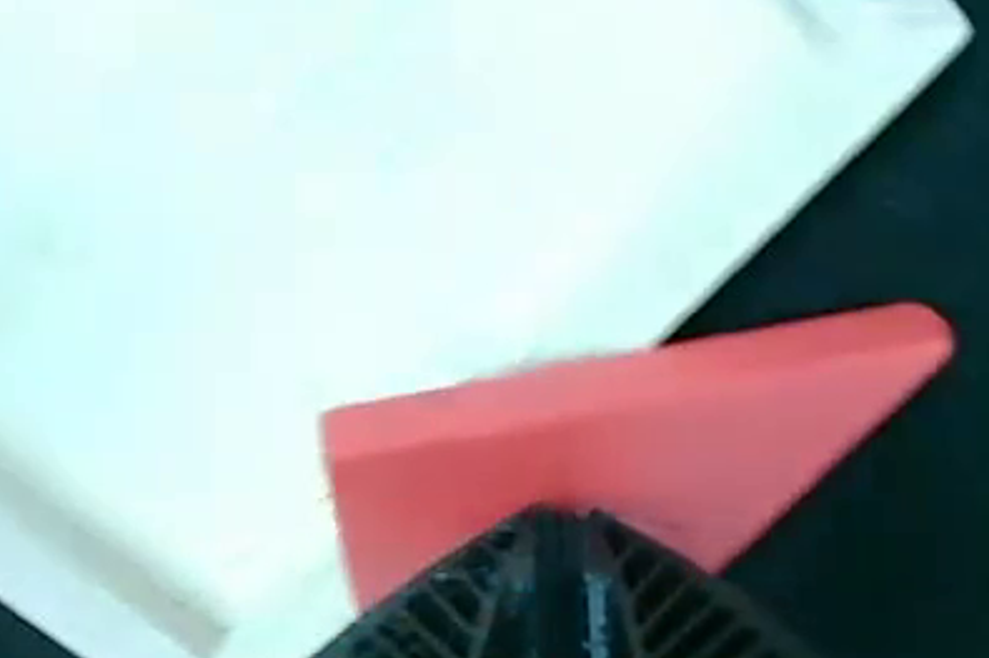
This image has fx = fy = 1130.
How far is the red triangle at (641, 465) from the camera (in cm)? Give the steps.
Actual size ~ 6.2 cm
Edge pixels: (339, 519), (876, 424)
Apparent size = sqrt((876 - 339)**2 + (519 - 424)**2) = 545 px
Depth = focal length * actual size / apparent size = 1130 * 6.2 / 545 = 12.9 cm
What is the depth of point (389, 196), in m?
0.123
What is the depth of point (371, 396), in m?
0.131
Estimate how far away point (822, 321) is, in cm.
12.9
